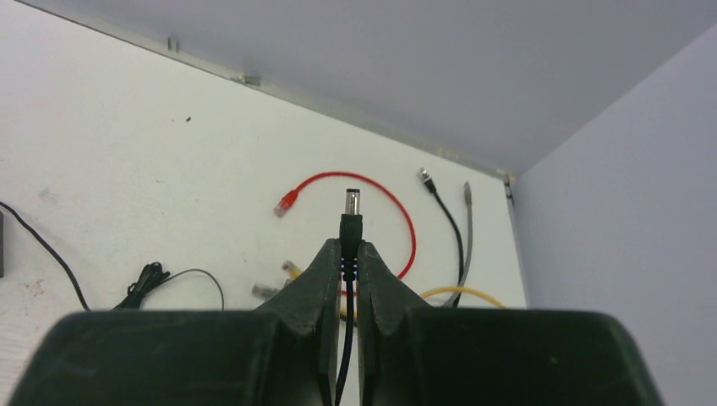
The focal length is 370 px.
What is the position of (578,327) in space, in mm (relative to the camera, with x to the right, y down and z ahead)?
(20, 11, 33)

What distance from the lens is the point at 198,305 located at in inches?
14.64

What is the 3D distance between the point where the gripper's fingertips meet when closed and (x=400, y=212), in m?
0.401

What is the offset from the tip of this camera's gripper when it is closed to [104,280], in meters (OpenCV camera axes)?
(-0.240, 0.057, 0.202)

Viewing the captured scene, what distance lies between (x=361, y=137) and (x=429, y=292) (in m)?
0.266

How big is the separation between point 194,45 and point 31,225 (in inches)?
13.33

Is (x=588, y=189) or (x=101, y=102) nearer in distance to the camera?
(x=101, y=102)

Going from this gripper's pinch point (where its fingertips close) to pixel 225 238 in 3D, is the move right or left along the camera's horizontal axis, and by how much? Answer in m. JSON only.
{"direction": "left", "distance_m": 0.146}

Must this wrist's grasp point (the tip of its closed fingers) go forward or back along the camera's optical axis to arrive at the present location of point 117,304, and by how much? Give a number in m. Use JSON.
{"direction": "forward", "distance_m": 0.196}

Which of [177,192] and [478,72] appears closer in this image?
[177,192]

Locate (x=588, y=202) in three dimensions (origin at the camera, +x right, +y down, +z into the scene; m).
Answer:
(0.356, 0.000, 0.555)

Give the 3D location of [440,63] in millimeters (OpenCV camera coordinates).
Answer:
(126, -205, 543)

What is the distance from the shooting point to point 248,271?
1.347ft

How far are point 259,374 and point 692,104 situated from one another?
621mm

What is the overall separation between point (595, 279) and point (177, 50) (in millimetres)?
697

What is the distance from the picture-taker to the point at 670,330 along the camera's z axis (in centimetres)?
40.6

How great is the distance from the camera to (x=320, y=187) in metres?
0.512

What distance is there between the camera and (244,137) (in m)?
0.506

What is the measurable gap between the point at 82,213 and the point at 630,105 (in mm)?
726

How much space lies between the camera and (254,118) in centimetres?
53.0

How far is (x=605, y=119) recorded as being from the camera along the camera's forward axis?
22.54 inches

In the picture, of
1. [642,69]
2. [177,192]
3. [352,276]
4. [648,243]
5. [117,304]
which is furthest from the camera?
[642,69]

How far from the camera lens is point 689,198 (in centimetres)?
42.8

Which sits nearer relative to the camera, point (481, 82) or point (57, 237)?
point (57, 237)

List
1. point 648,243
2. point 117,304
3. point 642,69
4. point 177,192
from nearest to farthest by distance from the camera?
point 117,304
point 177,192
point 648,243
point 642,69

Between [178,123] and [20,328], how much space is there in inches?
10.85

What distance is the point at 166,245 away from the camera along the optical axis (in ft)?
1.282
